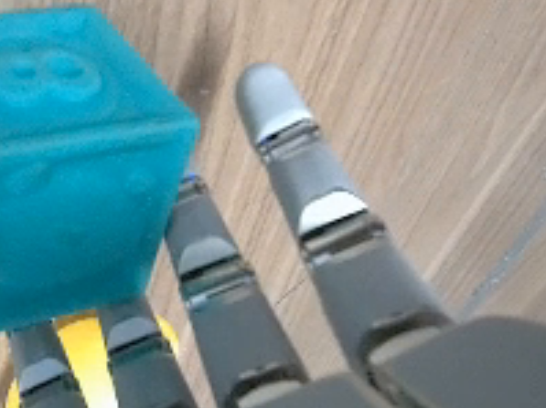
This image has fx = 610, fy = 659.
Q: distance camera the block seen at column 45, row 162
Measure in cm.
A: ~12.0cm
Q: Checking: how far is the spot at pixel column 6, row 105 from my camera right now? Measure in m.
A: ~0.123m
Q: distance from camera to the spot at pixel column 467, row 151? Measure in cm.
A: ~35.7cm
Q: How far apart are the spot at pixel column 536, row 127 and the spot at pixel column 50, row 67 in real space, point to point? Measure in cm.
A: ~29.6cm
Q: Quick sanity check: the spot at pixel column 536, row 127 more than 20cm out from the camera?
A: yes
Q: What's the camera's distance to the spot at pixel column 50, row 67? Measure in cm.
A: ~13.8cm
